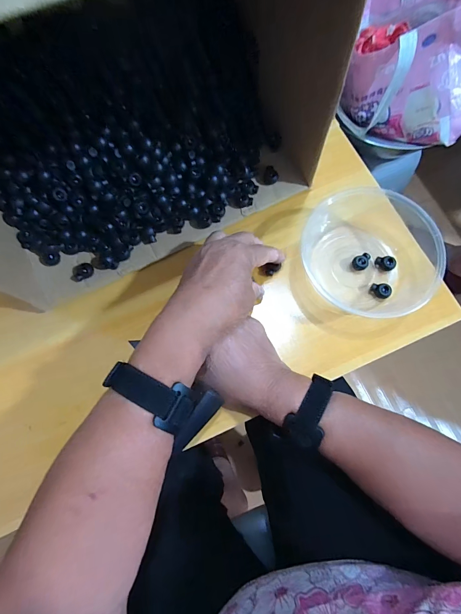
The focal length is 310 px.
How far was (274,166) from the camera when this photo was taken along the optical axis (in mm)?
405

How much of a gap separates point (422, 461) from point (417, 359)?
721 mm

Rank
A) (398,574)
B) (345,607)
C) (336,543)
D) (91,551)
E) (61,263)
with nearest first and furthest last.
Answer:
(91,551) < (345,607) < (398,574) < (336,543) < (61,263)

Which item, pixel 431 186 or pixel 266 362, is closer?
pixel 266 362

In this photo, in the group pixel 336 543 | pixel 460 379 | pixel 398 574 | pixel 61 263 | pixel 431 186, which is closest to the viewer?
pixel 398 574

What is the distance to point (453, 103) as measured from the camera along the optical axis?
1.613 feet

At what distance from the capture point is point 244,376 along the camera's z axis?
11.62 inches

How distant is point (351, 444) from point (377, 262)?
0.702 feet

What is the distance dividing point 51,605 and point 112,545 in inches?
1.47

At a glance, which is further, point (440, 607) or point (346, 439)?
point (346, 439)

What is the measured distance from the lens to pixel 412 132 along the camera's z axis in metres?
0.526

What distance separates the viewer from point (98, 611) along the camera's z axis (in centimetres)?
18.5

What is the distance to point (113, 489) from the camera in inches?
7.96

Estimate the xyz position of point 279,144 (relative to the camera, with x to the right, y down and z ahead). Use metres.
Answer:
(0.063, -0.209, 0.402)

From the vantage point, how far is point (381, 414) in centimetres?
27.7

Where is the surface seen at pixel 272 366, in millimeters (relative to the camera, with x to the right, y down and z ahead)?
(41, 59, 306)

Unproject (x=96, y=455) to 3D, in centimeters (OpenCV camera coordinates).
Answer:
(-8.9, 9.9, 20.8)

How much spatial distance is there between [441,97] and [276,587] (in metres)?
0.676

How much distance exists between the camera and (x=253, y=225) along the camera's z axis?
15.44 inches

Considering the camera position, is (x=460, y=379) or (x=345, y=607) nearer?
(x=345, y=607)

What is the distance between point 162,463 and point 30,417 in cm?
20.2

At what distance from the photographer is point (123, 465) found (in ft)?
0.680

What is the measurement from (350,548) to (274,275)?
0.297 metres
